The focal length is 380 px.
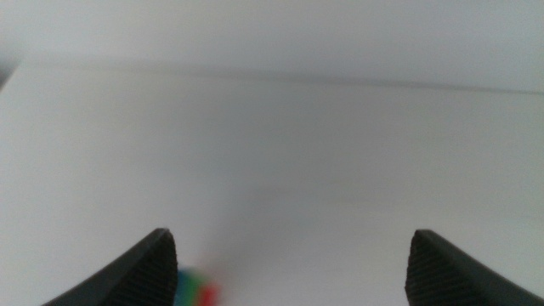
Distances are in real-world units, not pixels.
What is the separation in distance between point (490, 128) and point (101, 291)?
57.1 centimetres

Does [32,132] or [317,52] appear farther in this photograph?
[32,132]

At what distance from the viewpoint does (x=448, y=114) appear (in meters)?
0.557

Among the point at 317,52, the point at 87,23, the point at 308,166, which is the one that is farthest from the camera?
the point at 87,23

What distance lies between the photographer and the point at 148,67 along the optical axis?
69.8 centimetres

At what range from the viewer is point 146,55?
0.671 metres

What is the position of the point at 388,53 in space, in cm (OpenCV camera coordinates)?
(17.7, -14.8, 56.1)

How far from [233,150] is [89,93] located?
0.311m

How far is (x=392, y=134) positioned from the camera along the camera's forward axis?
0.555 meters

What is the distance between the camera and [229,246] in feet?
1.649

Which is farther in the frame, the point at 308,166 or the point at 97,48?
the point at 97,48

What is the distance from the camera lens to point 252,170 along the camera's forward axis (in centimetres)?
56.1

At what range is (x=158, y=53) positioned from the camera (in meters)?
0.661

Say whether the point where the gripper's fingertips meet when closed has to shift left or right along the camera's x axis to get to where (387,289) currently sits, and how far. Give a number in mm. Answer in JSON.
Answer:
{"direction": "right", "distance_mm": 132}

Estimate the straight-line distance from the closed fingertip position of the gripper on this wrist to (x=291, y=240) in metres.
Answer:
0.384

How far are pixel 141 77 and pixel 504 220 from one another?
606 millimetres

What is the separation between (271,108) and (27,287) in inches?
16.26

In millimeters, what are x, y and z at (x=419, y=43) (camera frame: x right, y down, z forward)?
(213, -155, 538)

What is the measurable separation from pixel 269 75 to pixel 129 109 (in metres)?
0.248

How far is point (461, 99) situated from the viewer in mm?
567

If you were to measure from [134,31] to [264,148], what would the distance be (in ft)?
0.950

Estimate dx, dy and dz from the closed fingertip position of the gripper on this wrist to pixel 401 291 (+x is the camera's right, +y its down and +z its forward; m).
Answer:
(0.147, 0.124, 0.322)

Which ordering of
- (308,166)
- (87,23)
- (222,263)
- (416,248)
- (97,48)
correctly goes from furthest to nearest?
1. (97,48)
2. (87,23)
3. (308,166)
4. (222,263)
5. (416,248)

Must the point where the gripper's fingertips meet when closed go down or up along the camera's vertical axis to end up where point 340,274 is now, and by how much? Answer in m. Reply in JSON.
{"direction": "down", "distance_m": 0.112}

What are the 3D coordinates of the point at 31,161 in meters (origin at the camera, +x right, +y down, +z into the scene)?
(-0.372, 0.010, 0.613)

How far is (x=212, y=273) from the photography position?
486 mm

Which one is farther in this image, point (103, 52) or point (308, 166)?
point (103, 52)
